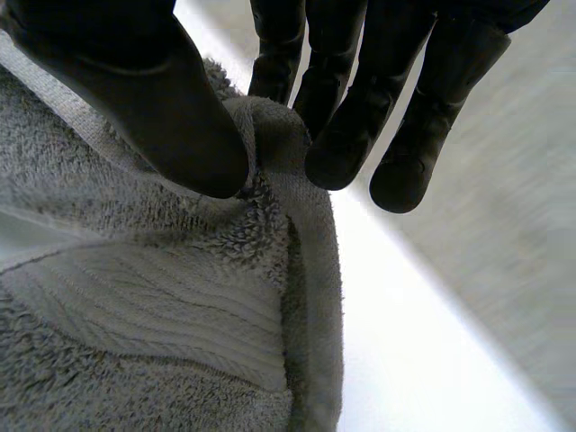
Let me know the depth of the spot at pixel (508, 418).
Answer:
approx. 42.6 cm
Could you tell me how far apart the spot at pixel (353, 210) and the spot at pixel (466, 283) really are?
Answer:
approx. 25.0 cm
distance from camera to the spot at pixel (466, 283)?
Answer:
approx. 58.8 cm
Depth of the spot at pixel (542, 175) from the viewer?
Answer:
approx. 49.8 cm
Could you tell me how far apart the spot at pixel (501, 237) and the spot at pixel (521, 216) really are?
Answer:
approx. 4.2 cm
